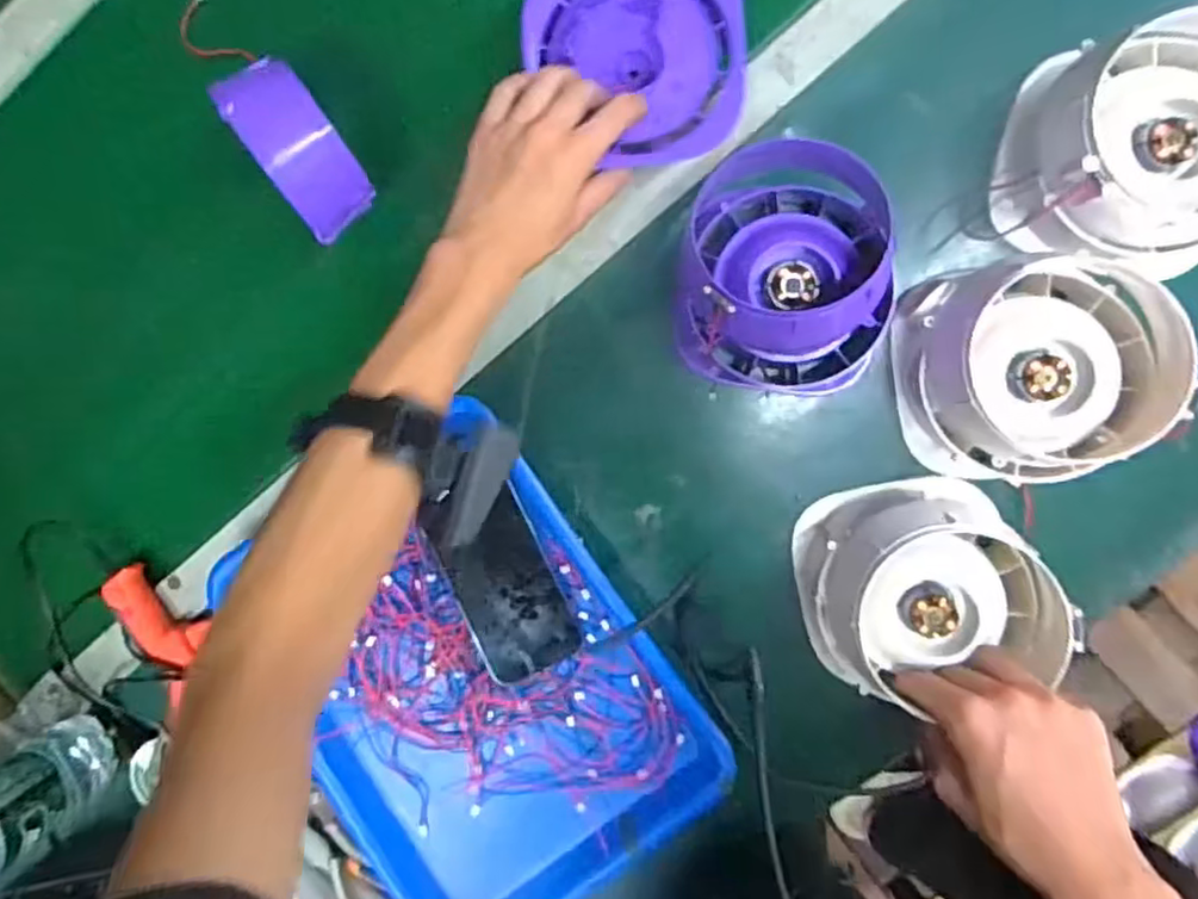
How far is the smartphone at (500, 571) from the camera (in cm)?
55.2
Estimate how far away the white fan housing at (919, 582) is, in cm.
48.8
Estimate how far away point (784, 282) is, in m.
0.48
